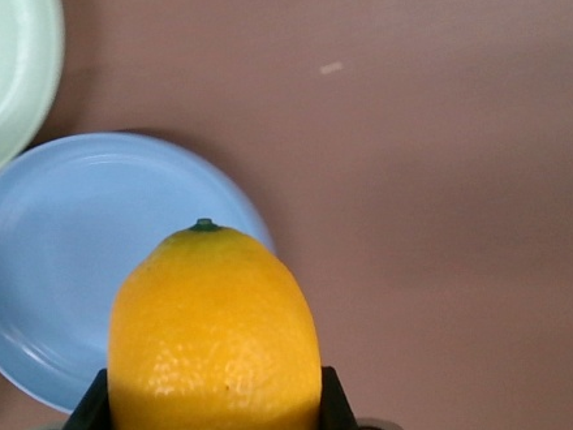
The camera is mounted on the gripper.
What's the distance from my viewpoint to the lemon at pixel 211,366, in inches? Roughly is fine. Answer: The camera is 5 in from the lemon at pixel 211,366.
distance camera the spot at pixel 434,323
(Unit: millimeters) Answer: 351 mm or so.
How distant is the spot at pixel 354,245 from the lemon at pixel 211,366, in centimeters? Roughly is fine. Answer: 21 cm
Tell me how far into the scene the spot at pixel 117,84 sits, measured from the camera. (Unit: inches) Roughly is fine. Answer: Depth: 11 in.
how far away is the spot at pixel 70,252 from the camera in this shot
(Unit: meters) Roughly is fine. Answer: 0.31 m, roughly.
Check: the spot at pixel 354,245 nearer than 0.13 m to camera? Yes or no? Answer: no
